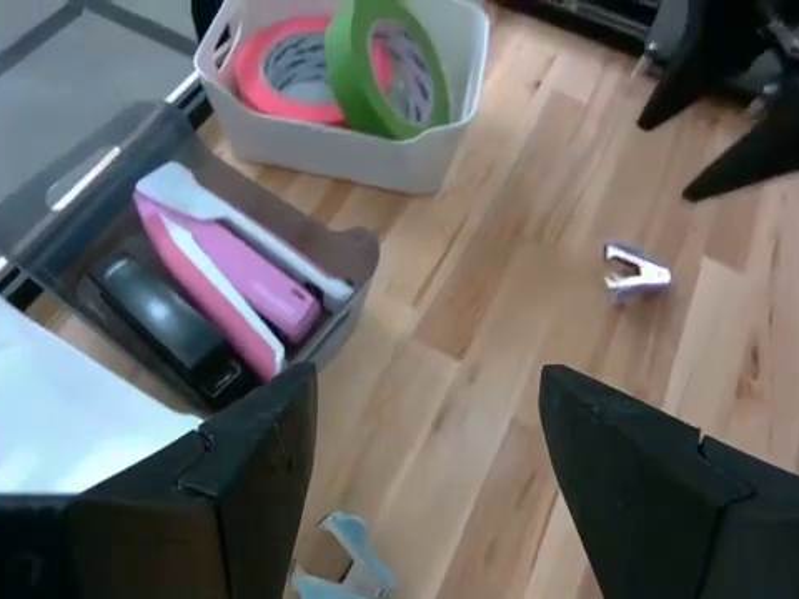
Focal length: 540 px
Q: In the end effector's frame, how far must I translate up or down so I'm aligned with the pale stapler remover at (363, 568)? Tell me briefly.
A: Move the gripper 17.9 centimetres down.
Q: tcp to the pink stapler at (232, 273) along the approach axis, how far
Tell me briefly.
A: Still 23.7 centimetres.
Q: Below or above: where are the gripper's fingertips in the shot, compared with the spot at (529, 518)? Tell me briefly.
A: The gripper's fingertips appear above the spot at (529, 518) in the shot.
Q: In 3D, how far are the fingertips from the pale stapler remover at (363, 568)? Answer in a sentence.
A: The fingertips are 22.2 centimetres from the pale stapler remover at (363, 568).
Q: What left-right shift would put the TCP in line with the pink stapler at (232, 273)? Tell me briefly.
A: It's 10.7 centimetres left.
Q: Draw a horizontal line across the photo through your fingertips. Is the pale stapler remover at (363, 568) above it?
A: No.
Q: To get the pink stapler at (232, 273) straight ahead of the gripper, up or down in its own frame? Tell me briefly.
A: Move the gripper down.
